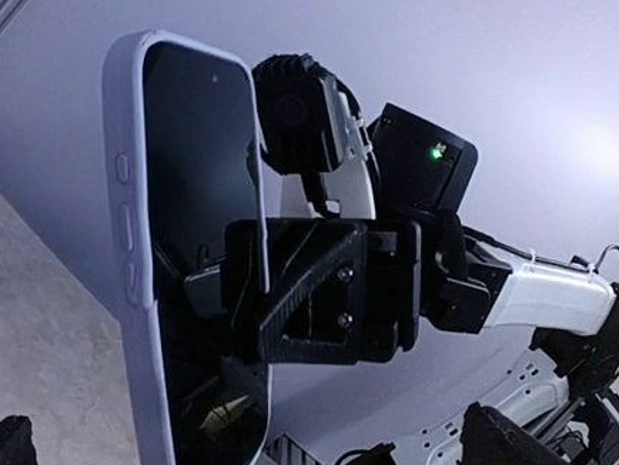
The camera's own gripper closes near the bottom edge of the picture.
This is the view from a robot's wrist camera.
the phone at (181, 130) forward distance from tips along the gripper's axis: 63 millimetres
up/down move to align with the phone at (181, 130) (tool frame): 45 millimetres up
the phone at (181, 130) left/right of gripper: Left
